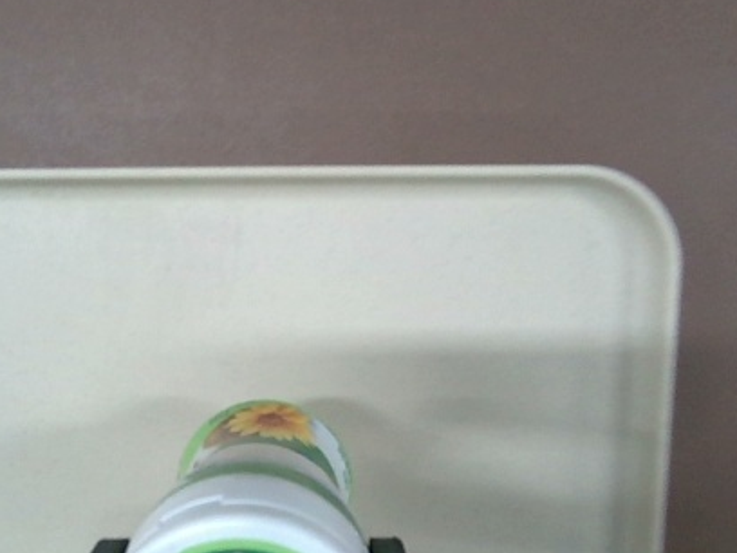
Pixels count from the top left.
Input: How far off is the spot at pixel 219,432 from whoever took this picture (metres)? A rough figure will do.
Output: 0.18 m
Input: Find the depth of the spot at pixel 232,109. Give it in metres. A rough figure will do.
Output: 0.24 m
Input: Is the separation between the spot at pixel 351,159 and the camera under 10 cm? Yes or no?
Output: No
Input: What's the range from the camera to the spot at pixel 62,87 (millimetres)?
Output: 239 mm
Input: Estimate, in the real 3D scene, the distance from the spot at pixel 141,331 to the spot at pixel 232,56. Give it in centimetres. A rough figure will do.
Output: 10 cm
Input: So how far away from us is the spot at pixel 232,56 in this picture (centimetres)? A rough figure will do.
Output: 24 cm
